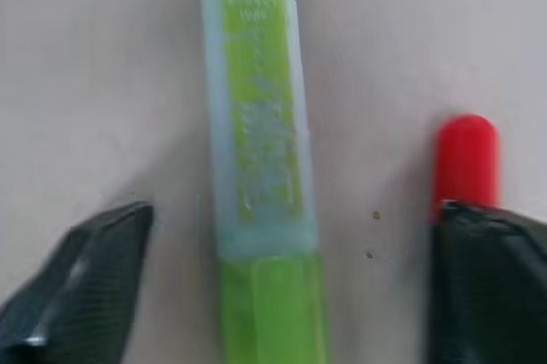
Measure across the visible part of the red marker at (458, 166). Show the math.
Actual size ~ 1.9 cm
Edges: (433, 166), (499, 166)
Apparent size = 499 - 433 = 66 px
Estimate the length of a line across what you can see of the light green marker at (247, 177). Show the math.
Actual size ~ 2.4 cm
Edges: (212, 180), (311, 173)
Apparent size = sqrt((311 - 212)**2 + (180 - 173)**2) = 99 px
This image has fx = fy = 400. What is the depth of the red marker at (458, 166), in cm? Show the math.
Distance from the camera = focal length * actual size / apparent size = 400 * 1.9 / 66 = 11.5 cm
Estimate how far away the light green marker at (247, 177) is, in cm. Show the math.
Distance from the camera = focal length * actual size / apparent size = 400 * 2.4 / 99 = 9.7 cm
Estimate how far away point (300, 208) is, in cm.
9.5
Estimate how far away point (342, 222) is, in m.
0.106
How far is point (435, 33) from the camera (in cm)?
12.3
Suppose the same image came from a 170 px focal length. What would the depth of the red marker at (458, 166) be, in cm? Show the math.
Distance from the camera = focal length * actual size / apparent size = 170 * 1.9 / 66 = 4.9 cm
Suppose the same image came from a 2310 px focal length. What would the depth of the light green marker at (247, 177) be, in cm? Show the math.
Distance from the camera = focal length * actual size / apparent size = 2310 * 2.4 / 99 = 56.0 cm
